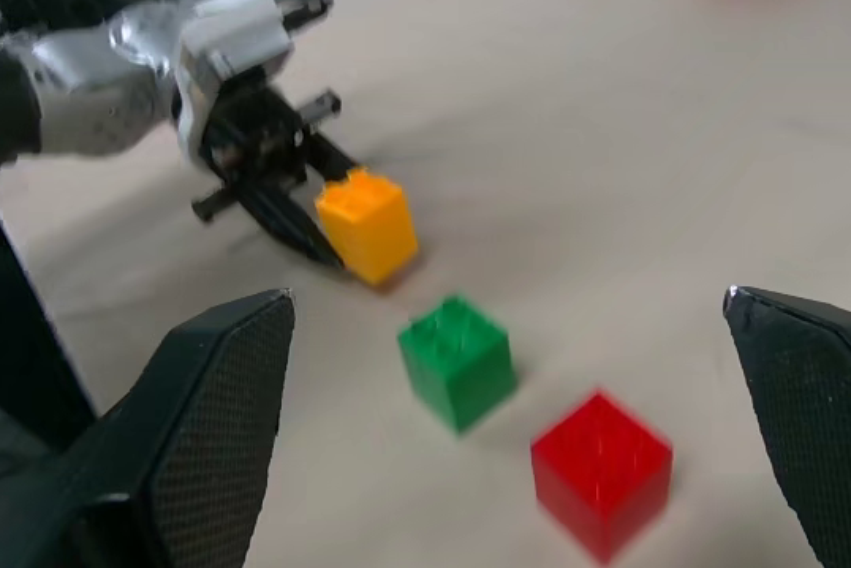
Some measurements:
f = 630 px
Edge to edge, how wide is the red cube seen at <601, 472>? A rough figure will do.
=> 4 cm
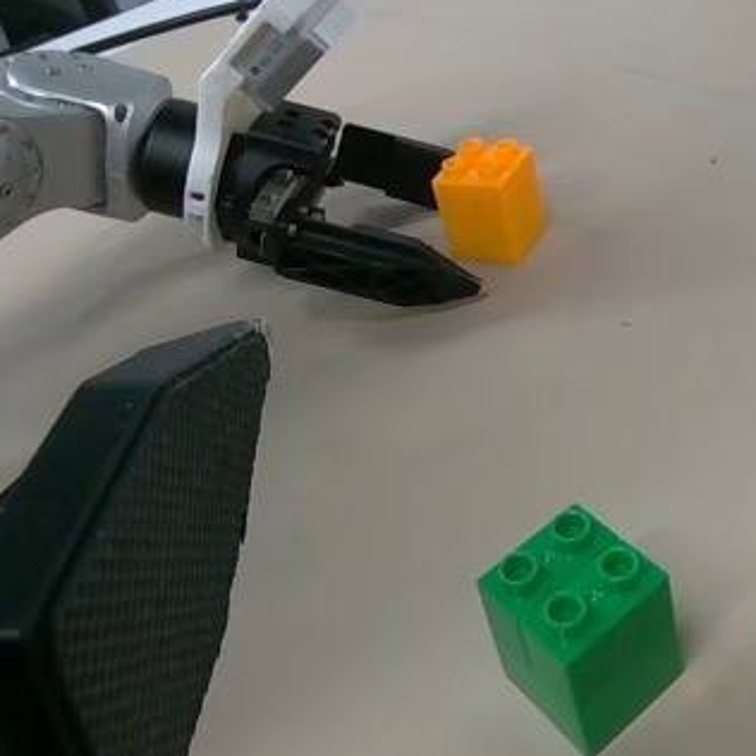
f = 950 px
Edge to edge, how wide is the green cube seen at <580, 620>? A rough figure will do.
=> 5 cm
